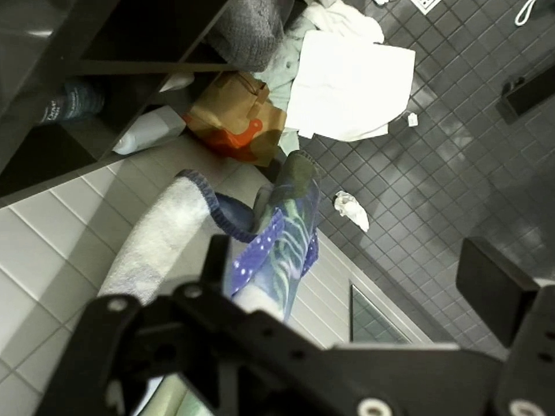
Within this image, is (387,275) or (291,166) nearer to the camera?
(291,166)

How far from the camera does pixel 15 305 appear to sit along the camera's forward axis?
449 mm

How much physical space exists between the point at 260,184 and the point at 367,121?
0.359 metres

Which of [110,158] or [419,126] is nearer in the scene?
[110,158]

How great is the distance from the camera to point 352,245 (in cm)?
138.2

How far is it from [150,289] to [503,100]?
109.4 cm

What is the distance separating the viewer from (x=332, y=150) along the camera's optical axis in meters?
1.282

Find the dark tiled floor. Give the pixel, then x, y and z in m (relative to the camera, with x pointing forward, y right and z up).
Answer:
[448,173], at (1.248, 0.499, 0.101)

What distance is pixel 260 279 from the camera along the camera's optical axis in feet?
1.514

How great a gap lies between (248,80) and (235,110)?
117 mm

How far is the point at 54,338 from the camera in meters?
0.455

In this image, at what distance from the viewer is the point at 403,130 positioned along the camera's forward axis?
122.7cm

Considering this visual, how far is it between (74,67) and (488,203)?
1.194 metres

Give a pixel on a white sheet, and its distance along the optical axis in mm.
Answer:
[352, 86], 1164 mm

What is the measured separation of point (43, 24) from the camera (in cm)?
32.2

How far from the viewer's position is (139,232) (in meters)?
0.460

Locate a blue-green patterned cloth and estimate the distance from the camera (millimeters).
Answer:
(294, 231), 572 millimeters

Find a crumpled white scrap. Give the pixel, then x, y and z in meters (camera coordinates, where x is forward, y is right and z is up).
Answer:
(351, 211), at (1.311, 0.229, -0.010)

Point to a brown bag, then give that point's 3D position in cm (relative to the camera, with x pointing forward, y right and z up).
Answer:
(237, 110), at (100.3, -9.4, 23.1)

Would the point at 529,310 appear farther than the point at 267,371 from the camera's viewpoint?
Yes

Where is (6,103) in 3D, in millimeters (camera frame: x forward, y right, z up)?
(350, -226, 88)

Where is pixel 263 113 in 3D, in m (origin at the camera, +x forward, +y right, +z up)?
(1.024, -0.035, 0.229)
